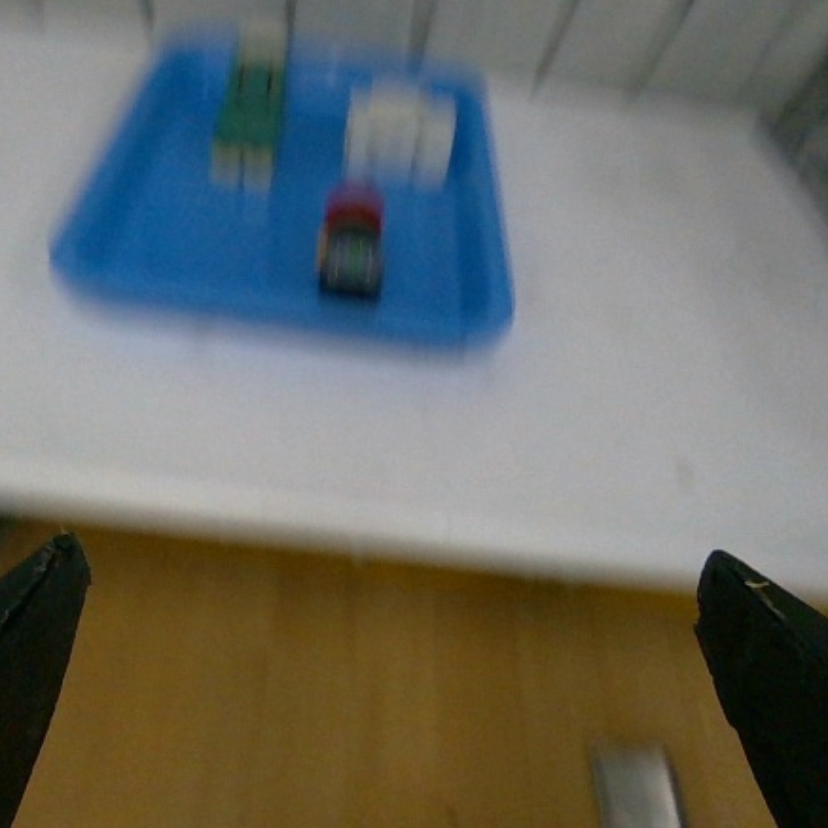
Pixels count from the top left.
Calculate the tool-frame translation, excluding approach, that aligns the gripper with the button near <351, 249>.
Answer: right: 1.5 cm / down: 8.2 cm
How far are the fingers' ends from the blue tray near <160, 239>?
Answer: 41.5 cm
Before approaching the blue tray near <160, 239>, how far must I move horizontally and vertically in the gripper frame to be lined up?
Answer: left: 10.6 cm / down: 9.3 cm
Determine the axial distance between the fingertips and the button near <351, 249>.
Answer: 34.1 cm
